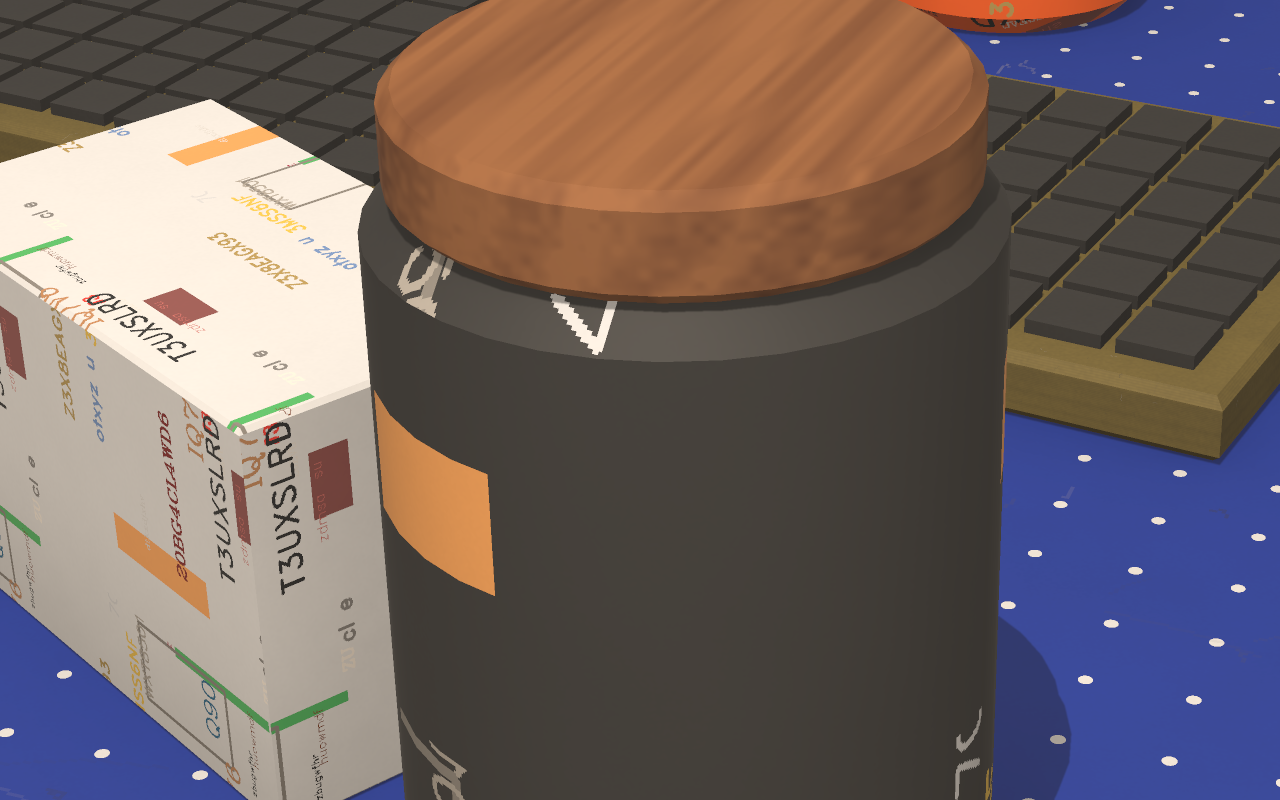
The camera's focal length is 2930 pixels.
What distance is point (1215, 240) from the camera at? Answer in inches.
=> 23.7 in
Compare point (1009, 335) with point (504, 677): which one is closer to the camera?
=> point (504, 677)
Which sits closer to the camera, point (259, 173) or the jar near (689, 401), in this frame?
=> the jar near (689, 401)
